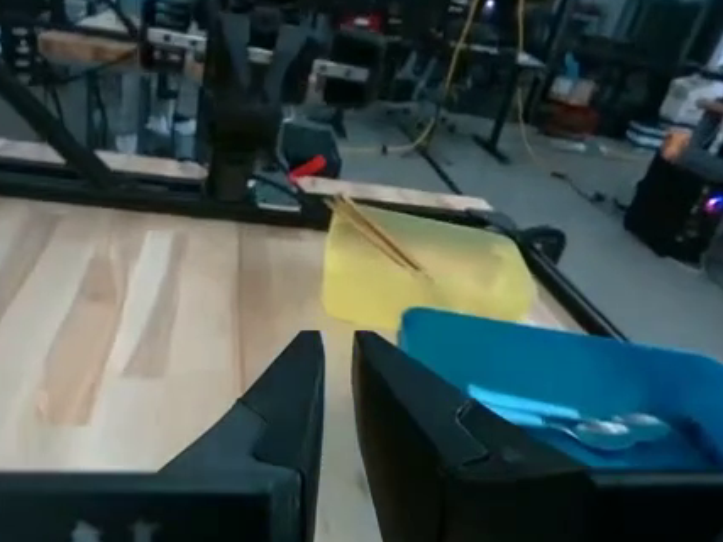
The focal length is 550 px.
- What's the camera depth reading for the spot at pixel (397, 507)? Reply in plain English.
- It's about 8.2 cm away.
- What's the distance to the spot at pixel (439, 363) from the camera position? Reply in plain English.
- The camera is 43.2 cm from the spot at pixel (439, 363).
- Checking: how far is the spot at pixel (600, 127) from my camera right now? Reply in plain English.
- About 553.3 cm from the camera.
- I'd like to know the distance between the spot at pixel (109, 356) and the spot at pixel (224, 346). Reply in plain English.
- Just about 8.7 cm.
- Tell me: the spot at pixel (27, 144) or the spot at pixel (642, 258), which is nearer the camera? Reply in plain English.
- It's the spot at pixel (27, 144).
- How far is the spot at pixel (224, 346) from me, looking through this camera? Reply in plain English.
- Its depth is about 43.1 cm.
- Give me the range from the camera to the spot at pixel (109, 356). Reply in plain English.
- Close to 38.7 cm.
